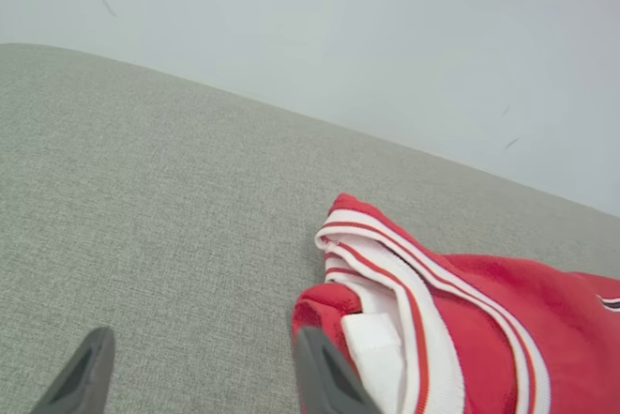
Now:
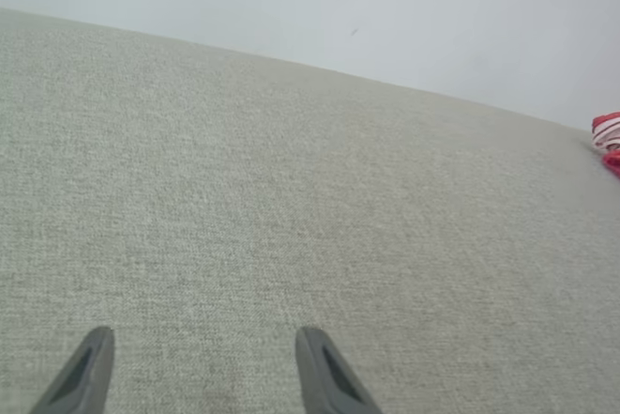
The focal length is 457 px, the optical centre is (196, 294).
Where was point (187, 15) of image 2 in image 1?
[367, 114]
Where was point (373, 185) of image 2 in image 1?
[514, 247]
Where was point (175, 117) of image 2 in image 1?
[374, 180]
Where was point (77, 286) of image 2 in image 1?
[321, 256]
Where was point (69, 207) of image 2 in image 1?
[314, 216]
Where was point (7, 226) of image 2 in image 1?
[282, 219]
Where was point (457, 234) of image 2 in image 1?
hidden
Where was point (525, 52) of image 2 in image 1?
out of view
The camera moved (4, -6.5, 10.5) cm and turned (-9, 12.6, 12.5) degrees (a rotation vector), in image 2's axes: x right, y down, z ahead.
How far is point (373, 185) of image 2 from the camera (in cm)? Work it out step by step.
Same point in image 1: (514, 247)
Lens distortion: too large to triangulate
Estimated depth ≈ 22.1 cm
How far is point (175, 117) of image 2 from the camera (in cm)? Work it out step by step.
Same point in image 1: (374, 180)
Lens distortion: small
With the camera's turn undone = (374, 180) rotated by (9, -12.6, -12.5) degrees = (237, 83)
Shift in x = 237 − 175 = 62 px
Pixels from centre = 237 − 196 = 41 px
Depth = (focal length × move right − pixels from centre × move ahead) / shift = (457 × 4 − 41 × 10.5) / 62 = (1828 − 430.5) / 62 = 1397.5 / 62 = 22.5 cm
